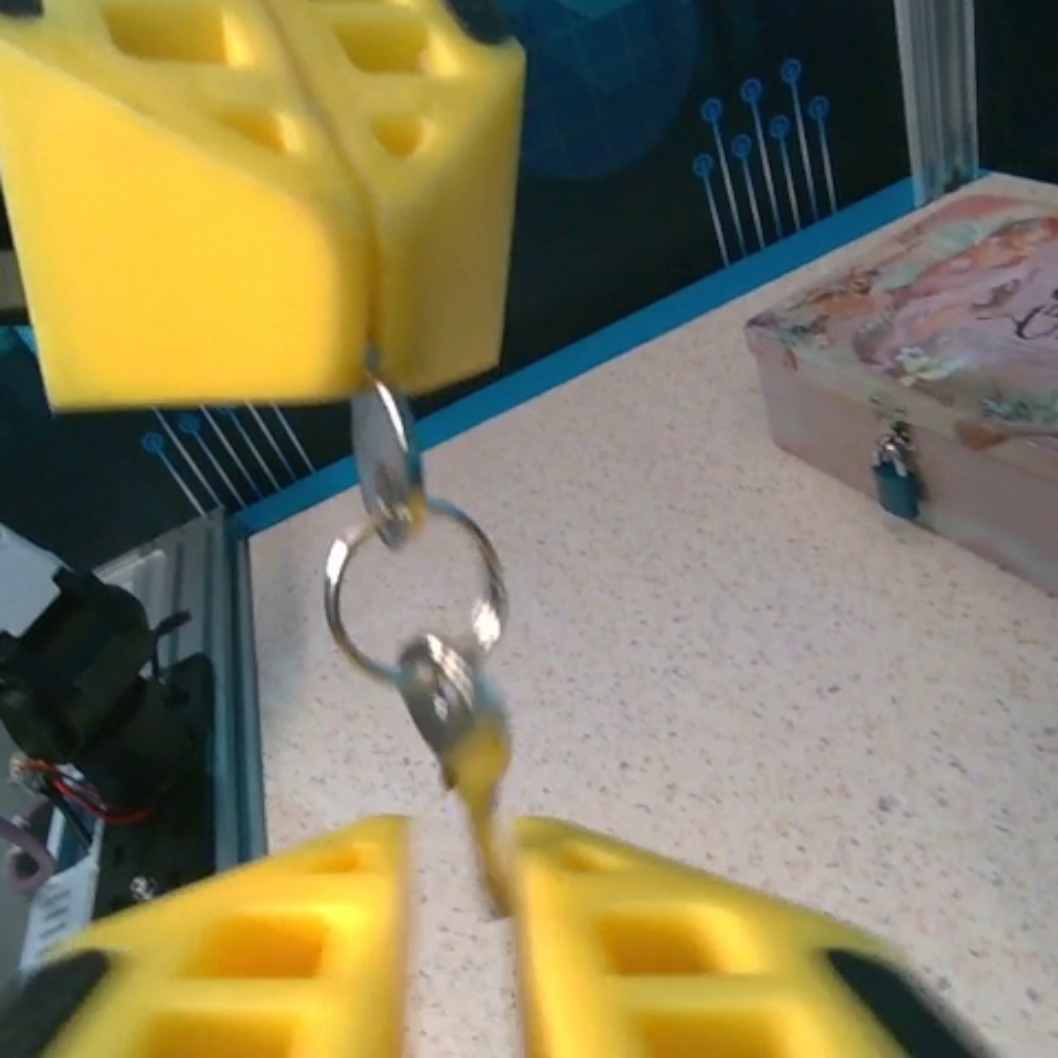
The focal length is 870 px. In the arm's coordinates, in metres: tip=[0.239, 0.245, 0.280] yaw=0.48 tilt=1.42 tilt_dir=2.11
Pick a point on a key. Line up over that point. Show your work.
Key: pixel (382, 459)
Going straight down, the gripper lands: below the picture
Error right in the picture ≈ 0.010 m
Error up in the picture ≈ 0.007 m
Picture right, in the arm's axes = (cos(yaw), sin(yaw)) = (cos(0.48), sin(0.48)) = (0.887, 0.462)
Picture up, in the arm's axes = (-sin(yaw), cos(yaw)) = (-0.462, 0.887)
Move = error right · picture right + error up · picture up = 0.010 · (0.887, 0.462) + 0.007 · (-0.462, 0.887) = (0.006, 0.011) m
Goal = tip + move = (0.239, 0.245) + (0.006, 0.011) = (0.245, 0.256) m
Length of the move = √(0.006² + 0.011²) = 0.013 m
Lined up already (within 0.02 m)? 0.013 < 0.02, so yes
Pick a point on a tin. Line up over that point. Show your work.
Tin: pixel (973, 419)
Going straight down, the gripper lands: below the picture
Error right in the picture ≈ 0.180 m
Error up in the picture ≈ 0.285 m
Picture right, in the arm's axes = (cos(yaw), sin(yaw)) = (cos(0.48), sin(0.48)) = (0.887, 0.462)
Picture up, in the arm's axes = (-sin(yaw), cos(yaw)) = (-0.462, 0.887)
Move = error right · picture right + error up · picture up = 0.180 · (0.887, 0.462) + 0.285 · (-0.462, 0.887) = (0.028, 0.336) m
Goal = tip + move = (0.239, 0.245) + (0.028, 0.336) = (0.267, 0.581) m
Length of the move = √(0.028² + 0.336²) = 0.337 m
Lined up already (within 0.02 m)? 0.337 ≥ 0.02, so no
